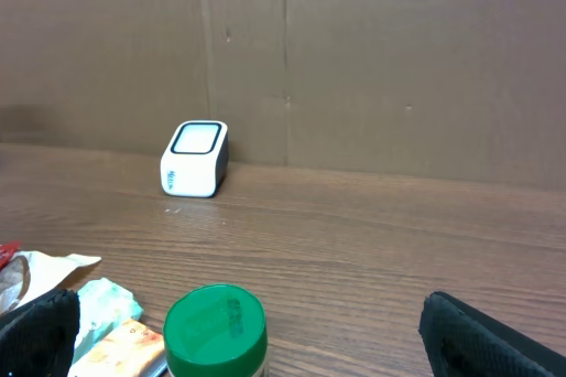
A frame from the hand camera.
Compared with the jaws, is the green lid on the left or the right?
1. left
2. right
1. left
What forward advance puts the fingertips level with the green lid?
1. 15.0 centimetres
2. 8.9 centimetres
2. 8.9 centimetres
In the camera's picture, would you move the gripper up or down to point at the green lid?
1. up
2. down
2. down
